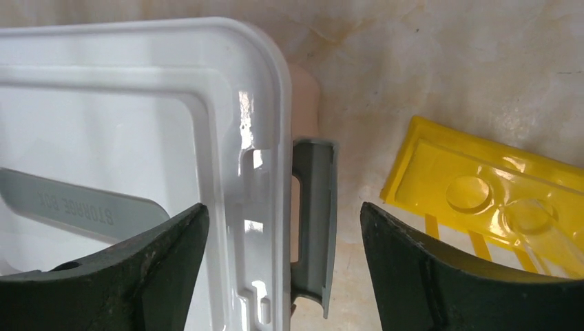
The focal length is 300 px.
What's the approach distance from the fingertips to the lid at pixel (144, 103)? The lid at pixel (144, 103): 0.035 m.
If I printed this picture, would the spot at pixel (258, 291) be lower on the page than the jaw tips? Yes.
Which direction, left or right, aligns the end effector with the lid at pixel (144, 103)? Left, that's it.
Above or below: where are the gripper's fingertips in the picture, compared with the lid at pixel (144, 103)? The gripper's fingertips appear below the lid at pixel (144, 103) in the picture.
